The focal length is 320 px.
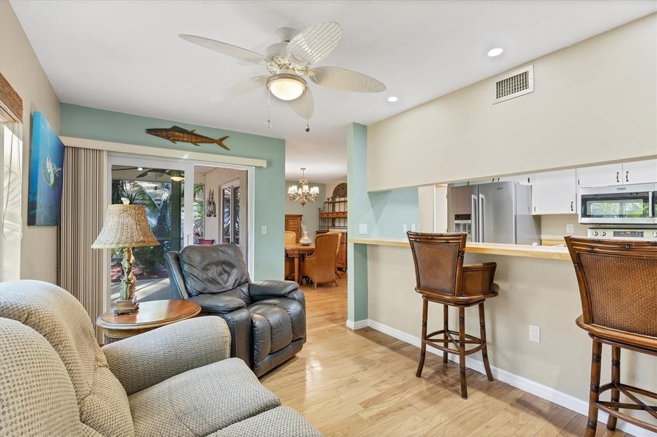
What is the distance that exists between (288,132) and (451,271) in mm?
2751

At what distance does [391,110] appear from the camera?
10.8 feet

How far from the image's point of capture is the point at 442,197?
445cm

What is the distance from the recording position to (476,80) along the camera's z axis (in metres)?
2.58

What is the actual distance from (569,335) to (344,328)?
7.09ft

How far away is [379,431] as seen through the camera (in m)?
1.85

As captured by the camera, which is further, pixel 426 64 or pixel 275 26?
pixel 426 64

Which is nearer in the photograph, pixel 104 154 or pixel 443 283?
pixel 443 283

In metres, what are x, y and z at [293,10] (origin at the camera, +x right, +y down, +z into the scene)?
(-0.19, -1.16, 1.75)

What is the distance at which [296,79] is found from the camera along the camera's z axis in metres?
2.02

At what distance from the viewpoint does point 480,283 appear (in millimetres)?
2291

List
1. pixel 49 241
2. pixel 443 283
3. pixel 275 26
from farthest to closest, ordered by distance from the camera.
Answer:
pixel 49 241 > pixel 443 283 > pixel 275 26

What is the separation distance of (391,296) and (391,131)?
1809 millimetres

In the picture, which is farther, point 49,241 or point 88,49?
point 49,241

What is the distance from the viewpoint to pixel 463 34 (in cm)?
196

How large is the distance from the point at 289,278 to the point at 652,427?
215 inches

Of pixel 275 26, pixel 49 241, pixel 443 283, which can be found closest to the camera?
pixel 275 26

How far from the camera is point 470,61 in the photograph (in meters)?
2.28

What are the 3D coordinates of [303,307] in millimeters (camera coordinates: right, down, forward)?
(-234, 823, 2912)

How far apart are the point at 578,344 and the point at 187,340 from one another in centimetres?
236

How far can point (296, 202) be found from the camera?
876cm

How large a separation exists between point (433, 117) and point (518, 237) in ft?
6.21

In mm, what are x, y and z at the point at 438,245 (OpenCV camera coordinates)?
(790, 194, 2266)
